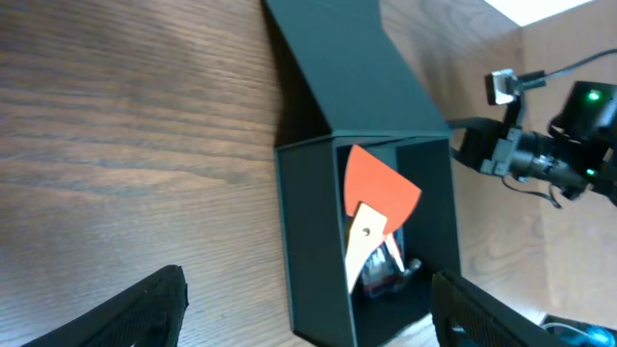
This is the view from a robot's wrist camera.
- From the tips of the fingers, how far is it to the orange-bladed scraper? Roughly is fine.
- Around 248 millimeters.
